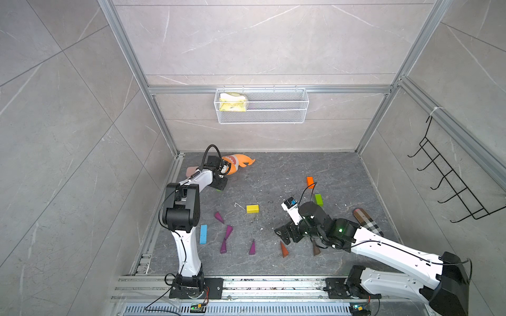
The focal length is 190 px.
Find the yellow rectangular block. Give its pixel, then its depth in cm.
(255, 209), 95.1 cm
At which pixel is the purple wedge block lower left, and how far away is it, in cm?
(223, 250), 82.7 cm
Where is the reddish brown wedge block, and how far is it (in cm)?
(285, 252), 82.4 cm
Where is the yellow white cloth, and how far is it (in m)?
(229, 102), 0.884 m
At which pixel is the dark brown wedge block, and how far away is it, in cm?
(316, 250), 82.0 cm
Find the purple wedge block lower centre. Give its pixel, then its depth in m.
(252, 249), 0.832 m
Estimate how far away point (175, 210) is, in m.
0.56
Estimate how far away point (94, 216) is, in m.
0.66
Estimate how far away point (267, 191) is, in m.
1.05
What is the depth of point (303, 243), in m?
0.87
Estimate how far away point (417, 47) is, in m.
0.80
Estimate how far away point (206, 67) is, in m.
0.87
